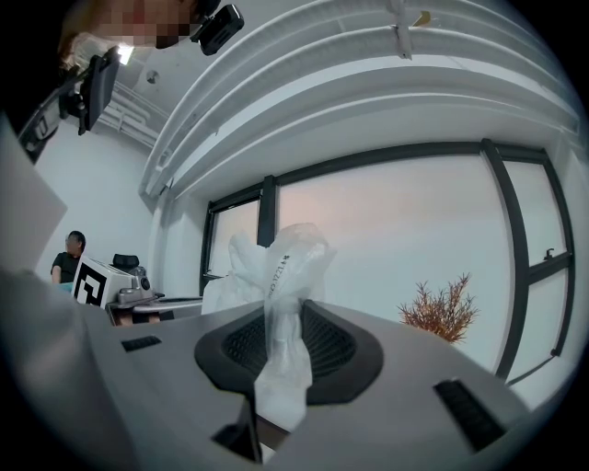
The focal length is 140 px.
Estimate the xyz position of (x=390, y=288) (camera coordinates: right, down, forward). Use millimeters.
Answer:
(513, 290, 636)

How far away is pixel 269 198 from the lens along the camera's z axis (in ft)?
3.43

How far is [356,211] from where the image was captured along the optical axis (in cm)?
80.4

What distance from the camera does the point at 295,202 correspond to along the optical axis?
40.41 inches

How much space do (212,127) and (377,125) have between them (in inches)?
41.43

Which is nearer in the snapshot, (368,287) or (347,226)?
(368,287)

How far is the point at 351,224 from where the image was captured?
807mm

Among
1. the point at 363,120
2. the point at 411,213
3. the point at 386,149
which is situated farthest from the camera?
the point at 386,149

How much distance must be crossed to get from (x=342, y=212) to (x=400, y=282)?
52.9 cm

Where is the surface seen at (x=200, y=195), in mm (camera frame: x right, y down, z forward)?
(-1067, -440, 1364)

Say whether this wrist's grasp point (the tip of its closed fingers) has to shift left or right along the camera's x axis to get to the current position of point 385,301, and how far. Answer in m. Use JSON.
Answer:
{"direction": "right", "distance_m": 0.494}

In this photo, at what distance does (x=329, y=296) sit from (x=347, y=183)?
2.401 ft

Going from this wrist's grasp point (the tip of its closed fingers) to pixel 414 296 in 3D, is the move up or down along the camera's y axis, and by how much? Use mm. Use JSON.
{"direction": "down", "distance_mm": 275}

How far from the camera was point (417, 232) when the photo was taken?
61.6cm

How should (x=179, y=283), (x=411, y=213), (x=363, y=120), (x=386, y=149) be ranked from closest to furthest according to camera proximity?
(x=363, y=120) < (x=411, y=213) < (x=386, y=149) < (x=179, y=283)

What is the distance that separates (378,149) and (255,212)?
1.04 m

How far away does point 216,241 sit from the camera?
4.585 ft

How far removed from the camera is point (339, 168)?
2.918ft

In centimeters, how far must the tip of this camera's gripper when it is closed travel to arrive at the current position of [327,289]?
77.9

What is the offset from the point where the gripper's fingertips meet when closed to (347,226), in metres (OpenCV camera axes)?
(0.325, -0.100, 0.709)

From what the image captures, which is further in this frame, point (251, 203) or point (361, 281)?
point (251, 203)

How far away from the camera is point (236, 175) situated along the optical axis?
107.2cm

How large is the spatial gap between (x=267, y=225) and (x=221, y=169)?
0.65 meters

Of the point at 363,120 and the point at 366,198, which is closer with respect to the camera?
the point at 363,120

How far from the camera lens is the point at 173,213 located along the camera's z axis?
1551mm

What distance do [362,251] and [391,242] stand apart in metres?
0.17

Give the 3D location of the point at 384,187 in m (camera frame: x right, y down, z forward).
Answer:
(0.543, -0.288, 0.741)
